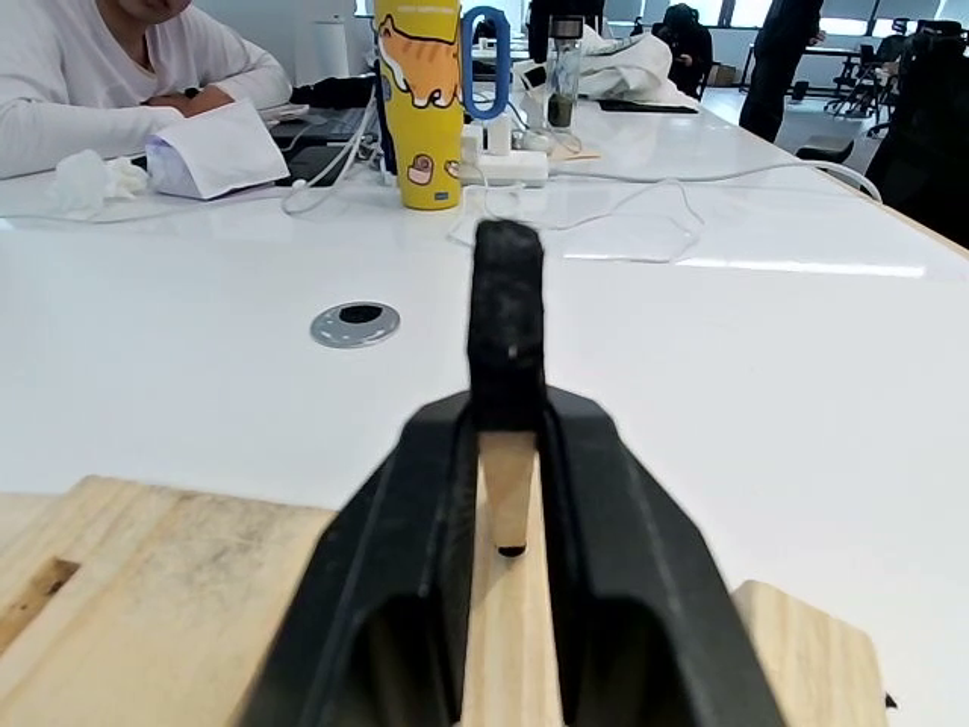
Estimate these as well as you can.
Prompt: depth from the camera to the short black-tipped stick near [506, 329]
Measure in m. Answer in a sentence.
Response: The short black-tipped stick near [506, 329] has a depth from the camera of 0.080 metres.

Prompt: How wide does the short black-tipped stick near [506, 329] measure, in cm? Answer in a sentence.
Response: Measured across, the short black-tipped stick near [506, 329] comes to 1.3 centimetres.

